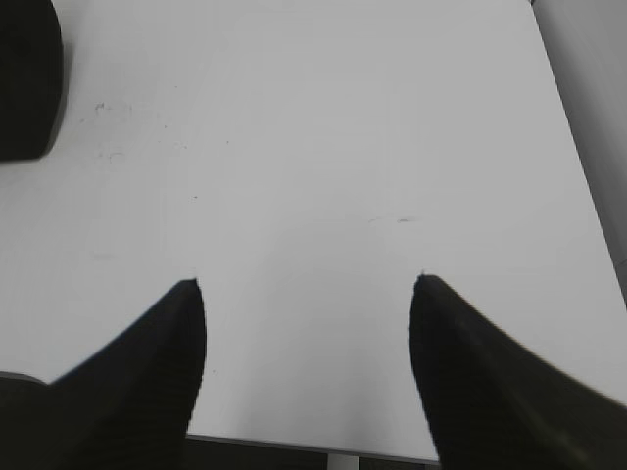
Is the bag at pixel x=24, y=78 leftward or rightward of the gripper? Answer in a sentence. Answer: The lateral correction needed for the bag at pixel x=24, y=78 is to the left.
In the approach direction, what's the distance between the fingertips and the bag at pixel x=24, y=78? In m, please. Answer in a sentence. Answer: For the fingertips to be even with the bag at pixel x=24, y=78, the arm must advance 0.266 metres.
